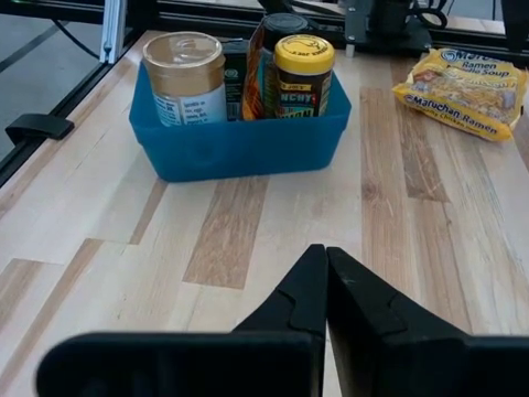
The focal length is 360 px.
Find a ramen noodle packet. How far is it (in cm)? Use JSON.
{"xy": [465, 87], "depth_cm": 39.2}
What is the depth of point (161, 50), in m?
0.27
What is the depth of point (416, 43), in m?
0.50
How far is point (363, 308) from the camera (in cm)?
6.8
